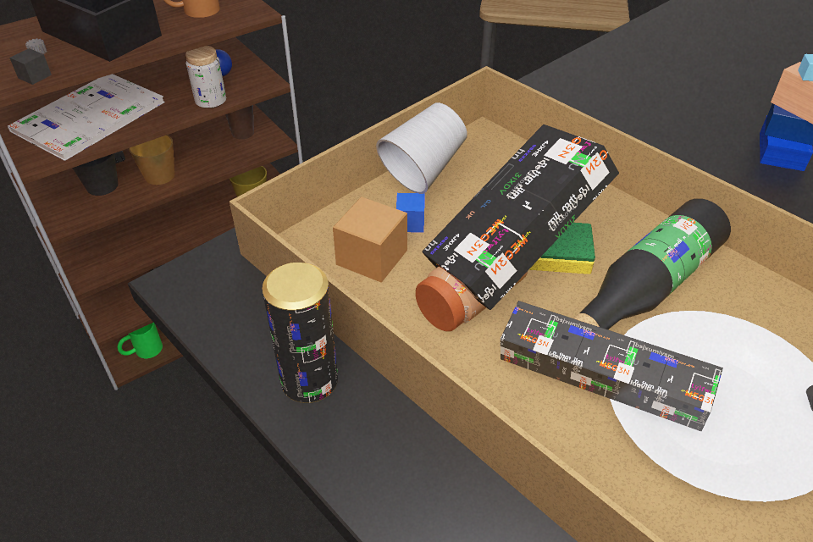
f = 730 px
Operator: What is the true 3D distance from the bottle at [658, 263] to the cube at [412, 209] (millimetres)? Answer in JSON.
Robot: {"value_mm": 264}
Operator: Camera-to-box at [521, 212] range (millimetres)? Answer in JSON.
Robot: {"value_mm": 677}
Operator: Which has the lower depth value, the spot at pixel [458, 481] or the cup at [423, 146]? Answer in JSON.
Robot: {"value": "spot at pixel [458, 481]"}
